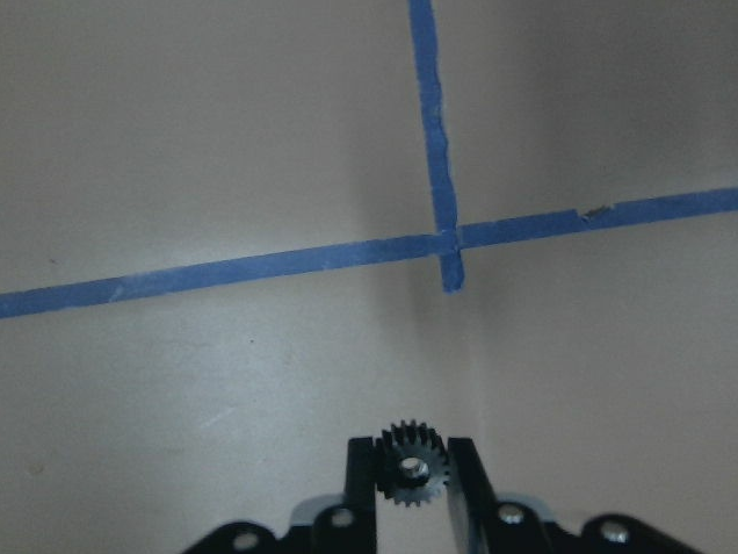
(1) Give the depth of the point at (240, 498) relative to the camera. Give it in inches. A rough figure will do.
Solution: Close to 9 in.
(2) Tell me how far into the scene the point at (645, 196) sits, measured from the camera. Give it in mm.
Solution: Roughly 226 mm.
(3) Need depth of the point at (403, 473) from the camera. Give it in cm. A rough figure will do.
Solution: Estimated at 16 cm.
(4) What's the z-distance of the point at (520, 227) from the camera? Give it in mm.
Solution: Estimated at 226 mm.
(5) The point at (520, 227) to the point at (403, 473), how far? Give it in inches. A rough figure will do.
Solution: 5 in or so.
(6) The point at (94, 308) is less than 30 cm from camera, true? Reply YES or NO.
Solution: YES
